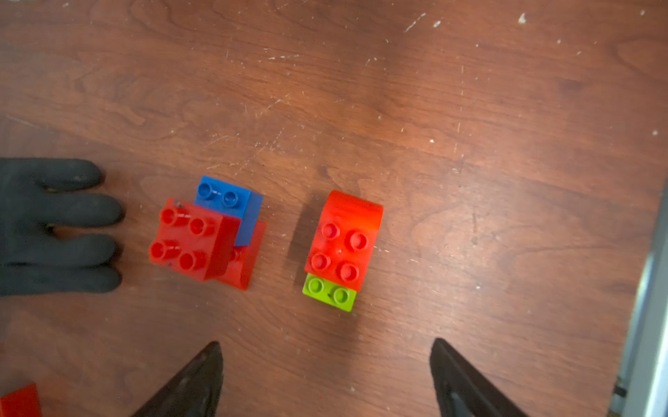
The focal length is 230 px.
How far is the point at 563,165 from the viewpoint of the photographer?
0.499ft

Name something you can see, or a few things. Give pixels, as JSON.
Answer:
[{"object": "glove", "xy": [28, 229]}]

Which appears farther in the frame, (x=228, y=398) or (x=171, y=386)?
(x=228, y=398)

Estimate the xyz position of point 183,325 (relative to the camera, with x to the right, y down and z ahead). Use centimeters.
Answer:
(-10.8, 7.9, 17.5)

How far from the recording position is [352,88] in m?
0.17

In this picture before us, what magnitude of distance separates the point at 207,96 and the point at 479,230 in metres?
0.22

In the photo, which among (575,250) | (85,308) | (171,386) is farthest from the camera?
(85,308)

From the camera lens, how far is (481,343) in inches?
5.92

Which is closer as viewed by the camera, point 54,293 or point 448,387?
point 448,387

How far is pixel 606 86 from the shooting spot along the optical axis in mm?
153

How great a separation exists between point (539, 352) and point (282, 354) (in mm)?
166

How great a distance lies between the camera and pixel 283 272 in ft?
0.55

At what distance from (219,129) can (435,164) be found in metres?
0.16

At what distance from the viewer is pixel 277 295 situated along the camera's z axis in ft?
0.55

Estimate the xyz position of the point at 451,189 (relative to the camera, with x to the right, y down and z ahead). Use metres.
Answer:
(0.083, -0.015, 0.159)

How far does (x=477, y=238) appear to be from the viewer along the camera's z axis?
0.15 metres

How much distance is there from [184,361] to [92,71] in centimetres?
24.1

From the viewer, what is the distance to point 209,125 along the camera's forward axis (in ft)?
0.61
